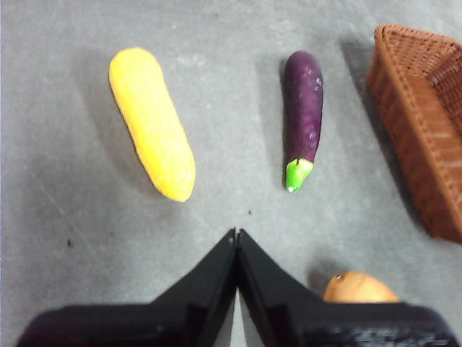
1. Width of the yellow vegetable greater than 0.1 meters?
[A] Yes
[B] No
[B]
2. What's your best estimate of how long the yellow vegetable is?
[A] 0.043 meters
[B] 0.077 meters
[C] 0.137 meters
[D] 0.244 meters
[C]
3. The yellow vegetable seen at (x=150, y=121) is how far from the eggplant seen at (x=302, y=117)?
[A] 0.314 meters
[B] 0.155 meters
[B]
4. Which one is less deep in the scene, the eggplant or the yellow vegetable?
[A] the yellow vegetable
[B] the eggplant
[A]
